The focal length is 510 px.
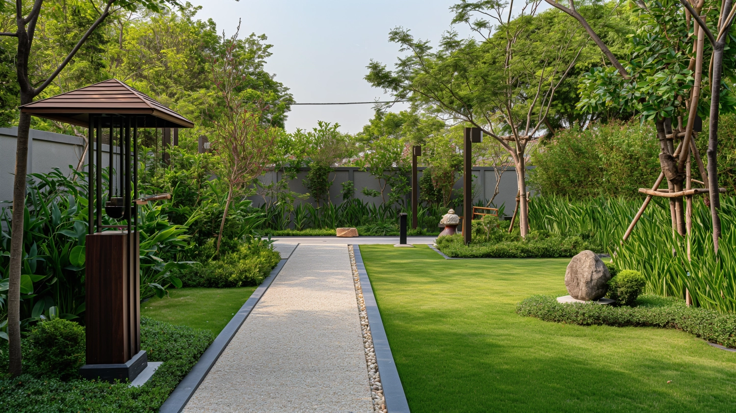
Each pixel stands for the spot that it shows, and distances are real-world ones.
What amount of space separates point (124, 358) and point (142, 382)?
0.21 meters

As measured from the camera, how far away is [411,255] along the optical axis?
36.3 ft

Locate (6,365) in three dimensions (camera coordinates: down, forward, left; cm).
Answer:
(110, 352, 250)

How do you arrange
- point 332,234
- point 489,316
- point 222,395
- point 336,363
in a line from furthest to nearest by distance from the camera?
1. point 332,234
2. point 489,316
3. point 336,363
4. point 222,395

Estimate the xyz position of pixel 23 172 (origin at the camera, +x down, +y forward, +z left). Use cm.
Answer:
(-22, 326, 222)

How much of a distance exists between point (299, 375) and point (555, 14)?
1187 centimetres

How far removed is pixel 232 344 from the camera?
4520mm

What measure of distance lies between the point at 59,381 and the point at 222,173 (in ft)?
23.3

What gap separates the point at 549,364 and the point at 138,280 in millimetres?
3221

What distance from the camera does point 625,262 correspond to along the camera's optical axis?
6469 mm

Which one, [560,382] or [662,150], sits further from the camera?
[662,150]

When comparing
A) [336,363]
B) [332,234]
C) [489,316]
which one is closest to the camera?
[336,363]

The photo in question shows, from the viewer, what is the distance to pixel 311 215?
1734cm

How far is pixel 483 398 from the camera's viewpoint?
3350mm

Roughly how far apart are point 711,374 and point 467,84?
10.2 metres

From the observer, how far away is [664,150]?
598 centimetres

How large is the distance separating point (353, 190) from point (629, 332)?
13.2 metres

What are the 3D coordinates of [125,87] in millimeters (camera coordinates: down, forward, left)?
(-866, 3703, 1770)

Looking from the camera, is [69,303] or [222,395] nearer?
[222,395]

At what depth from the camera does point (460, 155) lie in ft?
57.6

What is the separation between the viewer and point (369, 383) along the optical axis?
357 centimetres

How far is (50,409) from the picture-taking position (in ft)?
9.45

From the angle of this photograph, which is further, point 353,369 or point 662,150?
point 662,150
